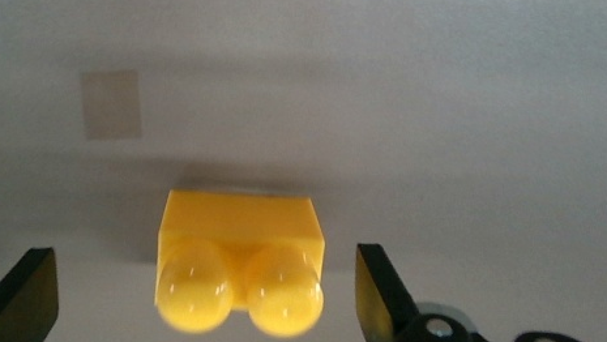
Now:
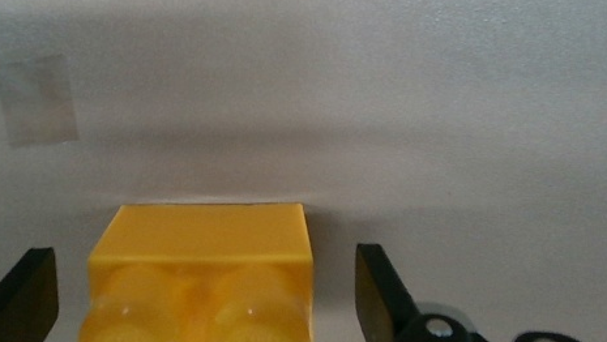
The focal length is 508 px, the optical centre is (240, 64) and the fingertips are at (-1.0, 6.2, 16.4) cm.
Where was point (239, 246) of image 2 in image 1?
[267, 229]
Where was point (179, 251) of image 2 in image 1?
[224, 230]
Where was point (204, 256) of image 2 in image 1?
[242, 234]
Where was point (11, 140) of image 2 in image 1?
[87, 133]
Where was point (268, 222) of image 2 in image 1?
[288, 211]
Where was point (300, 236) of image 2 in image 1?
[313, 224]
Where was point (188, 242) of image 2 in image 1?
[229, 223]
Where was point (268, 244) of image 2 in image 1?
[289, 228]
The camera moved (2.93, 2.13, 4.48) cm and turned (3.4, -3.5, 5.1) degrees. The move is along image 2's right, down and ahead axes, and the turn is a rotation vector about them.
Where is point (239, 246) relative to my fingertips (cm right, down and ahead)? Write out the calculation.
Same point in image 1: (267, 229)
Lens distortion: small
Without the rotation = (267, 229) rotated by (-3.4, 3.5, -5.1) degrees = (316, 260)
Parallax in x = 316 - 239 = 77 px
Pixels from centre = 316 - 240 = 76 px
Depth = (focal length * move right - pixels from centre * move ahead) / parallax = (508 * 2.93 - 76 * 4.48) / 77 = (1488.44 - 340.48) / 77 = 1147.96 / 77 = 14.9 cm
Right of the camera = (x - centre x) * depth / focal length = (239 - 240) * 14.9 / 508 = 0.0 cm
Down from the camera = (y - centre y) * depth / focal length = (246 - 64) * 14.9 / 508 = 5.3 cm
From the fingertips = (right, down, depth) - fingertips = (0.0, 5.3, 14.9) - (-1.0, 6.2, 16.4) = (1.0, -0.9, -1.5) cm
Between the fingers? yes
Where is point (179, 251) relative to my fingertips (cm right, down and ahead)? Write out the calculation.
Same point in image 1: (224, 230)
Lens distortion: small
Without the rotation = (224, 230) rotated by (-3.4, 3.5, -5.1) degrees = (272, 264)
Parallax in x = 272 - 179 = 93 px
Pixels from centre = 272 - 240 = 32 px
Depth = (focal length * move right - pixels from centre * move ahead) / parallax = (508 * 2.93 - 32 * 4.48) / 93 = (1488.44 - 143.36) / 93 = 1345.08 / 93 = 14.5 cm
Right of the camera = (x - centre x) * depth / focal length = (179 - 240) * 14.5 / 508 = -1.7 cm
Down from the camera = (y - centre y) * depth / focal length = (251 - 64) * 14.5 / 508 = 5.3 cm
From the fingertips = (right, down, depth) - fingertips = (-1.7, 5.3, 14.5) - (-1.0, 6.2, 16.4) = (-0.7, -0.9, -1.9) cm
Between the fingers? maybe
